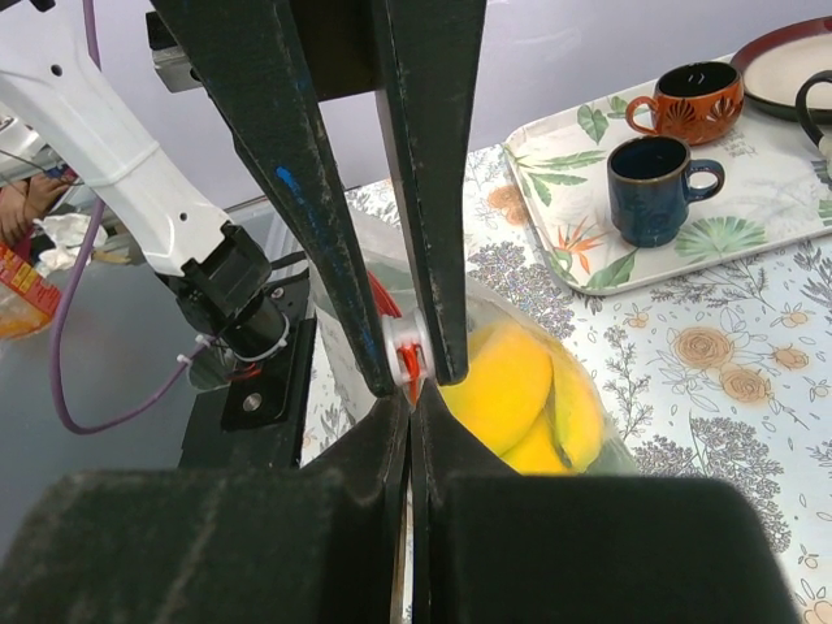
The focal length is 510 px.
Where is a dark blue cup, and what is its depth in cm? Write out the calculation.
Location: (648, 168)
Opposite edges: (616, 148), (686, 216)
Size in pixels = √((686 − 616)² + (216 − 148)²) = 98 px
True size ≈ 8.3 cm
Distance = focal length × true size ÷ size in pixels = 510 × 8.3 ÷ 98 = 43.2 cm
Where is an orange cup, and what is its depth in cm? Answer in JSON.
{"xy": [697, 98], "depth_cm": 47.6}
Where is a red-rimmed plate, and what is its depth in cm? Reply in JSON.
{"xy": [778, 61], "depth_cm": 56.0}
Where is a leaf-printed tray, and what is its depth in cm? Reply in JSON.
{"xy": [772, 204], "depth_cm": 44.5}
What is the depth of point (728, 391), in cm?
35.7
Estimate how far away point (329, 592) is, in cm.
3.5
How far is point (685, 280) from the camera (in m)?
0.43
